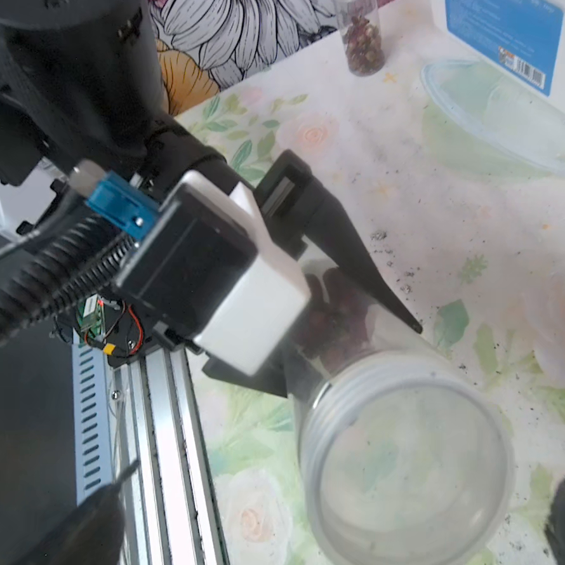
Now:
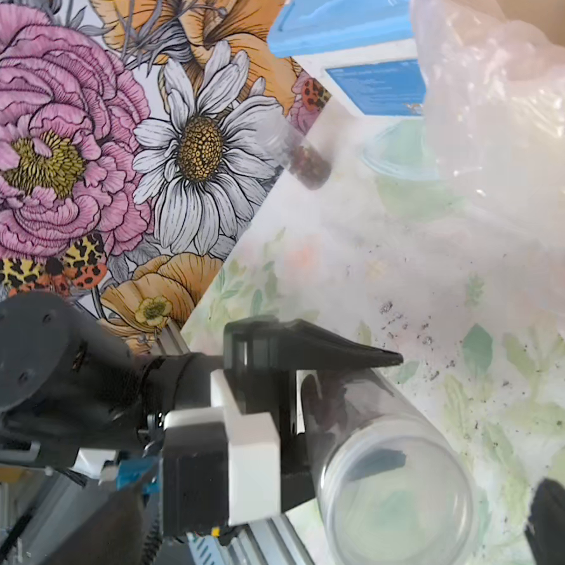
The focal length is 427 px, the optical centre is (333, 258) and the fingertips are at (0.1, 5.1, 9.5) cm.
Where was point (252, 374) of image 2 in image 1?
[280, 216]
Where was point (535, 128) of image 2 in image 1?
out of view
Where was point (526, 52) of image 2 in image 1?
out of view
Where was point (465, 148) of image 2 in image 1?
out of view
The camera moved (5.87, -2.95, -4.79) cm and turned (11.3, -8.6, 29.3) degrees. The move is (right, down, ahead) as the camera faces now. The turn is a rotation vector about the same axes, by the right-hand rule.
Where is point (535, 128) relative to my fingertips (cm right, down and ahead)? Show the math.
Match in image 1: out of view, so can't triangulate
Estimated depth: about 17.8 cm
Right of the camera: about 8.4 cm
Down from the camera: about -5.1 cm
Offset = (right, down, depth) - fingertips = (8.4, -5.1, 17.8) - (0.1, 5.1, 9.5) = (8.3, -10.2, 8.3) cm
If I closed now, would that point be between the fingertips? no
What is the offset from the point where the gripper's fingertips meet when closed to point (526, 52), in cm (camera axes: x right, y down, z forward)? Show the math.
Match in image 1: out of view, so can't triangulate
Estimated depth: about 17.7 cm
Right of the camera: about 8.0 cm
Down from the camera: about -8.0 cm
Offset = (right, down, depth) - fingertips = (8.0, -8.0, 17.7) - (0.1, 5.1, 9.5) = (7.9, -13.1, 8.2) cm
If I closed now, would that point be between the fingertips? no
